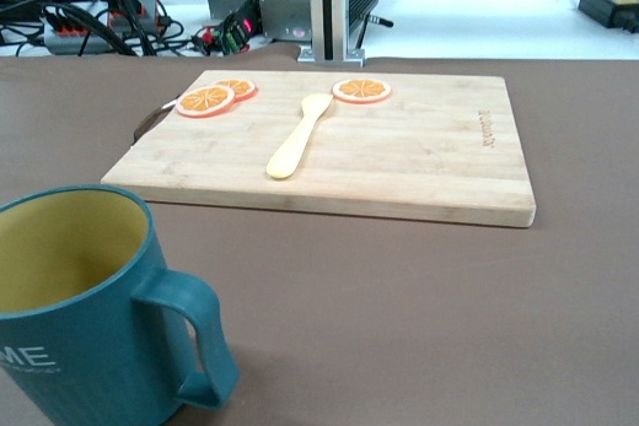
Someone facing the camera is told to glance toward the handle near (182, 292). With 12 o'clock straight ahead, should they glance nearer 9 o'clock or 3 o'clock? Answer: 3 o'clock
Which side of the image is free of the cup, left or right? Answer: right
If an object at the centre and the handle were listed from left to right, would the handle be listed before or after the centre object? Answer: before
